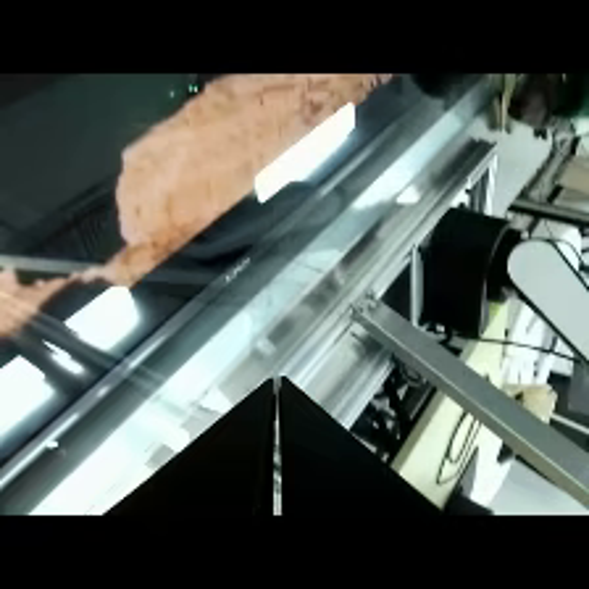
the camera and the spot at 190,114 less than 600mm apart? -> yes
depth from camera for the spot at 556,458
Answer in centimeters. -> 44.5cm
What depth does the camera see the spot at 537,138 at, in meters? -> 1.007m
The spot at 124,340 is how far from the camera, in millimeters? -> 393mm
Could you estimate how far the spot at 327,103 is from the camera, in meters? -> 0.493m
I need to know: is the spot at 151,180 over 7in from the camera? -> yes
